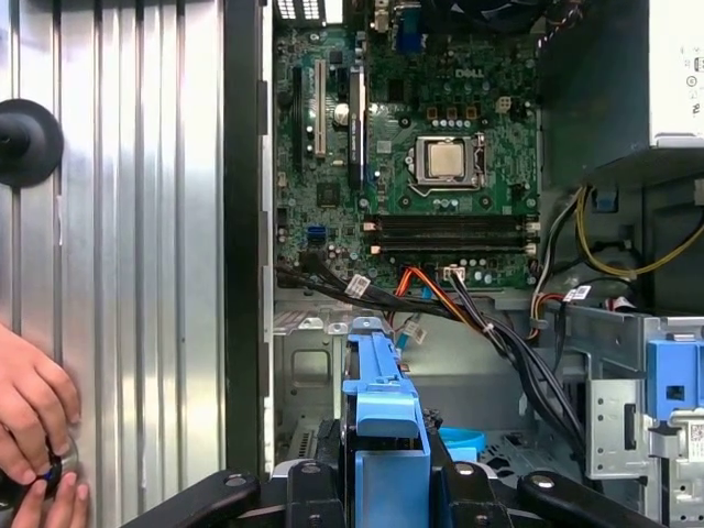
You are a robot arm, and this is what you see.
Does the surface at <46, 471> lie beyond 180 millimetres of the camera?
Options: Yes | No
Yes
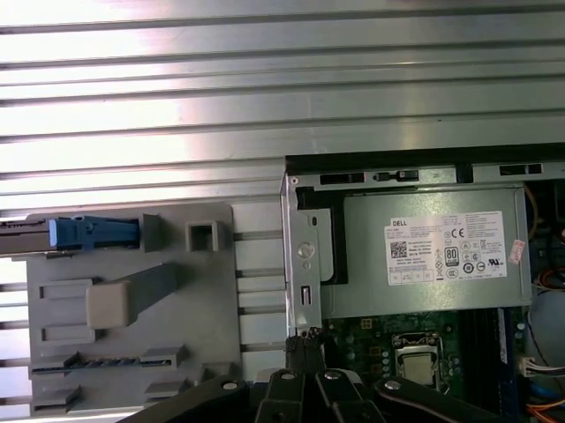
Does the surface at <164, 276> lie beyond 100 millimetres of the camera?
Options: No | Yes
Yes
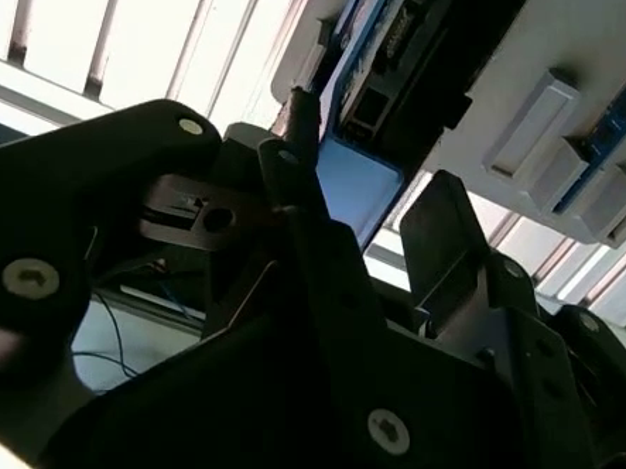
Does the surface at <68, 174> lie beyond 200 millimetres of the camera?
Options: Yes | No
No
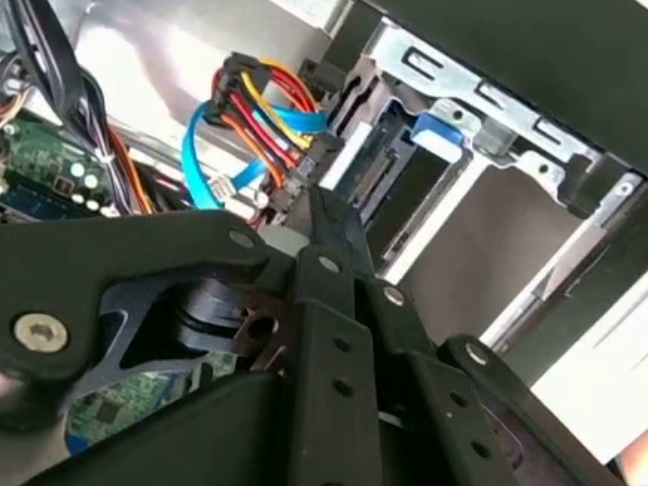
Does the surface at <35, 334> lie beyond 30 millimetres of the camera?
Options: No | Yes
Yes
